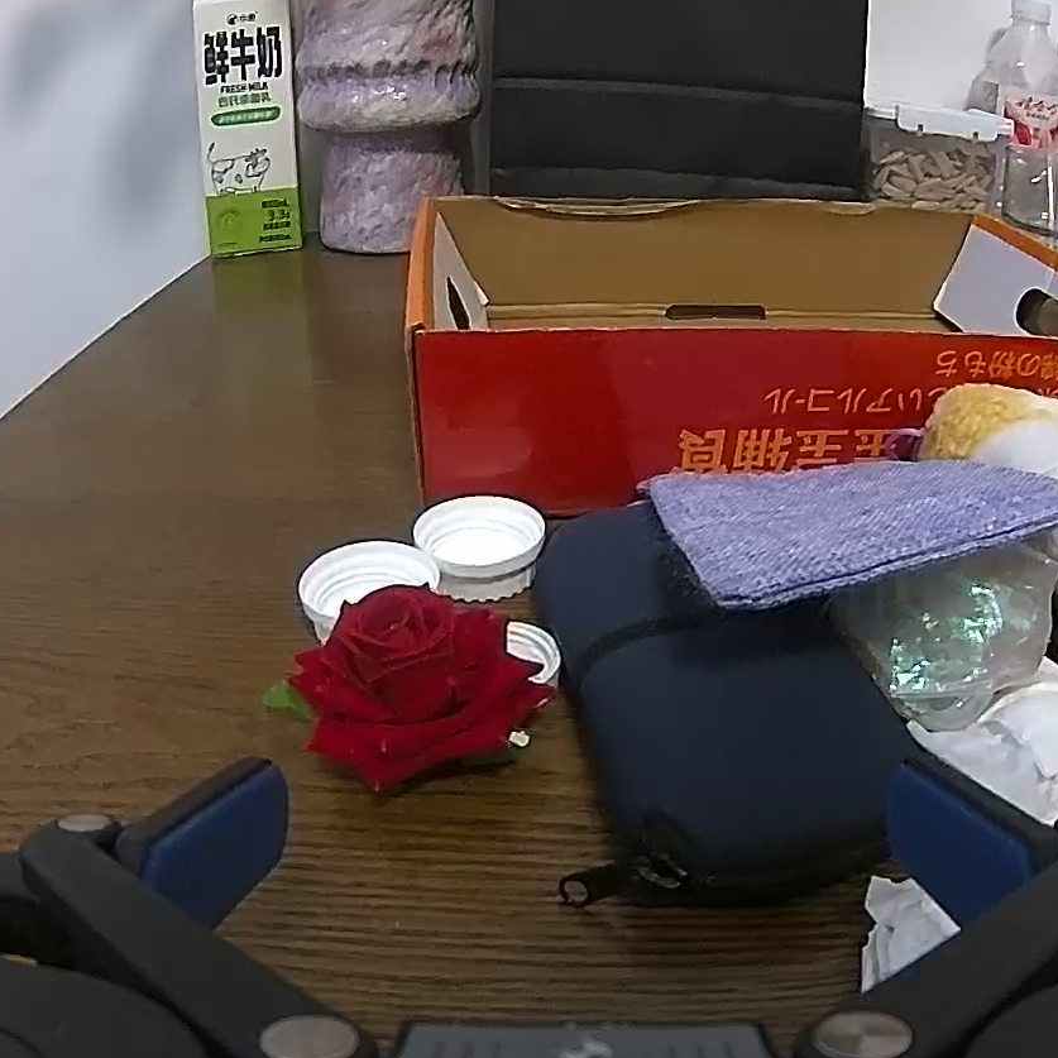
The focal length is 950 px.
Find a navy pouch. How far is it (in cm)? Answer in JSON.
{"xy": [740, 738], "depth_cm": 20.3}
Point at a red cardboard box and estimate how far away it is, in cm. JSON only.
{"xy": [585, 350], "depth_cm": 29.8}
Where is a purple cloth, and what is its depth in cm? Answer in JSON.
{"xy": [761, 539], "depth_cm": 22.0}
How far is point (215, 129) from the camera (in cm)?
60.7
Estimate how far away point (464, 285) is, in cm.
46.7
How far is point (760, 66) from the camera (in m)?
0.57
